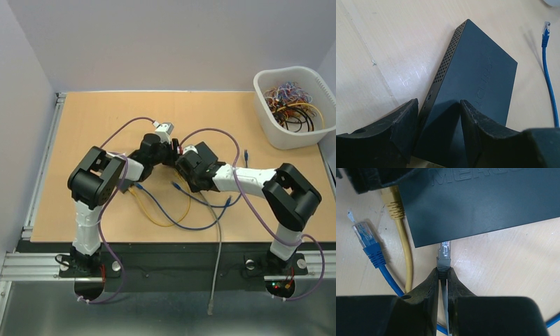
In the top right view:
Q: What depth would a depth sensor at the camera report for the point at x=437, y=36, in centimetres?
A: 18.2
Q: How far off is the switch seen at x=478, y=88 from whoever took this picture, in centimetres?
A: 16.3
Q: What's the distance from my viewpoint to the point at x=474, y=98, in centimetres?
A: 15.8
Q: Which one is deeper in the image, the point at x=435, y=47 or the point at x=396, y=72?
A: point at x=435, y=47
Q: How much distance lies between the switch seen at x=478, y=88 and the point at x=437, y=36, point to point, in centimetres?
A: 7.9
Q: Checking: how far is the point at x=474, y=98 from the point at x=380, y=138, in centimetres?
A: 11.1
Q: Checking: how far is the point at x=347, y=124 from my camera right now, in centimetres?
A: 11.9
Q: In this image, which is closer: the point at x=416, y=50 or the point at x=380, y=138?
A: point at x=380, y=138
